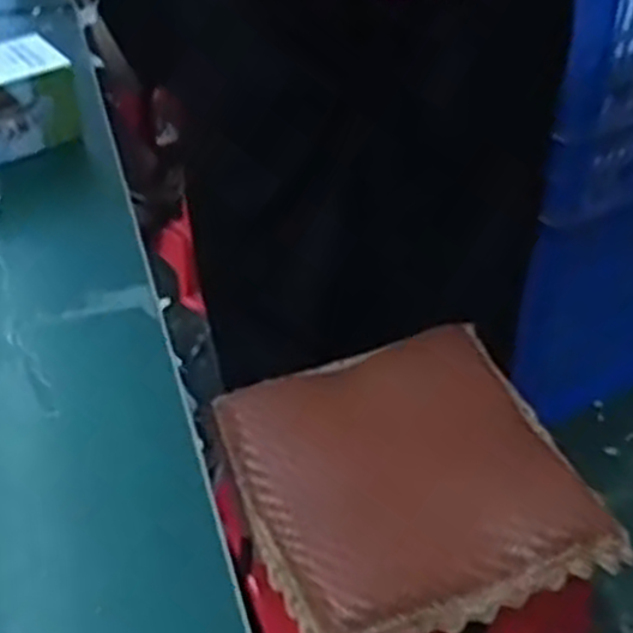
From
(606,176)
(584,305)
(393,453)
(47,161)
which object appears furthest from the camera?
(584,305)

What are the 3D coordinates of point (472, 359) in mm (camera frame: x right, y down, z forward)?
(154, 42, 955)

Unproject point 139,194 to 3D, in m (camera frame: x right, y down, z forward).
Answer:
(-0.327, -0.225, 1.734)

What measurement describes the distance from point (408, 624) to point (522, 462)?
192 millimetres

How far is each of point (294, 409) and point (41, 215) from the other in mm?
313

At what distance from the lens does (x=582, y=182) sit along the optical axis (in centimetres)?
125.6

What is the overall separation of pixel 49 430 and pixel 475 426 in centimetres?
45.5

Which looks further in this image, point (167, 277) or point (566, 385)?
point (167, 277)

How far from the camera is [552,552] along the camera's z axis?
2.643 ft

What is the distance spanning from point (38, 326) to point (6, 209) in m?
0.153

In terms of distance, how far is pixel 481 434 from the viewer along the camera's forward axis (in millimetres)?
890

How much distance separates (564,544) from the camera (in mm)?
807

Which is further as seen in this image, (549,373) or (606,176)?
(549,373)

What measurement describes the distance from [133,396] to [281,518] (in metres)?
0.297

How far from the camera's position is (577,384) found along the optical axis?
5.088ft

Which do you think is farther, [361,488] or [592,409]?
[592,409]

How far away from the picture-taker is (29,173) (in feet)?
2.540

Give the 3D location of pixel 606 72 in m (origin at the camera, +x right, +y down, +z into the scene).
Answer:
(0.340, -0.288, 1.136)

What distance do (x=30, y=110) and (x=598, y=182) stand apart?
0.787 meters

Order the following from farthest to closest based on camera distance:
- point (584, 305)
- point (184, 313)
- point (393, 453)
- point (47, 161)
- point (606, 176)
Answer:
point (184, 313) > point (584, 305) > point (606, 176) > point (393, 453) > point (47, 161)

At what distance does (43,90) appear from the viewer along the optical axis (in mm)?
764

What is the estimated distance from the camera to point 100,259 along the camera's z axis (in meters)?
0.680

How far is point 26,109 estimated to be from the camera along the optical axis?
2.508 ft
